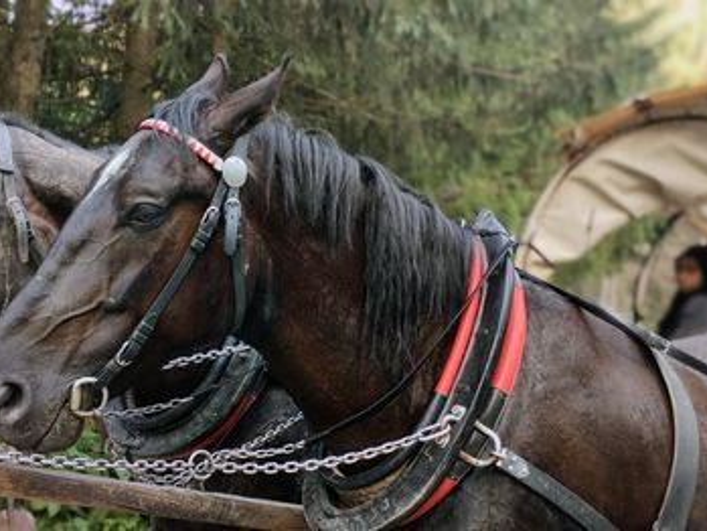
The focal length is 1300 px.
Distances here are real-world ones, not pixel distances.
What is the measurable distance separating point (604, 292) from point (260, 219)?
782cm

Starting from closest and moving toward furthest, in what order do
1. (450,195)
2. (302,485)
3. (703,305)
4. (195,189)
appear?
(195,189), (302,485), (703,305), (450,195)

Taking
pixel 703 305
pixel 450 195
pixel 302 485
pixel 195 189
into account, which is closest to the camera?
pixel 195 189

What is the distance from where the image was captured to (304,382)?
9.88 ft

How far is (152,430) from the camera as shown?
3.92 m

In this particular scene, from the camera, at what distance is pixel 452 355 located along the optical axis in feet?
9.87

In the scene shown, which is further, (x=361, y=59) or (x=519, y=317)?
(x=361, y=59)

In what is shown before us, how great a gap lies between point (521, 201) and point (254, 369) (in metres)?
7.72

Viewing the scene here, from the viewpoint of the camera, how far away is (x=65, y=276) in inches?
106

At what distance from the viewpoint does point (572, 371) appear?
3132mm

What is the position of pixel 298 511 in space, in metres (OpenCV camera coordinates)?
(-0.14, 0.63, 3.34)

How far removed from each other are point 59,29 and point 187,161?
4.57 metres

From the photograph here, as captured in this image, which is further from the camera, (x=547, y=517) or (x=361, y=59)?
(x=361, y=59)

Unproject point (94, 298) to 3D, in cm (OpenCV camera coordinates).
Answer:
(-53, 7, 268)

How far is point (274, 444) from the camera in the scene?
374 centimetres

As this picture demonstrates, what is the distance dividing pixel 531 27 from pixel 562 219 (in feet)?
16.2

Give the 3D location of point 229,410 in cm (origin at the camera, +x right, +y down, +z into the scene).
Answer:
(-36, 43, 382)

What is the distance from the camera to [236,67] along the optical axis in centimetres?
715

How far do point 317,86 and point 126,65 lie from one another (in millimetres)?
1333

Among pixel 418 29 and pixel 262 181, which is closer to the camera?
pixel 262 181

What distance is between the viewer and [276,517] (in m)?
3.32

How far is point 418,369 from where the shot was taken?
302 cm

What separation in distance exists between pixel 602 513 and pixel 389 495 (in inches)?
20.6
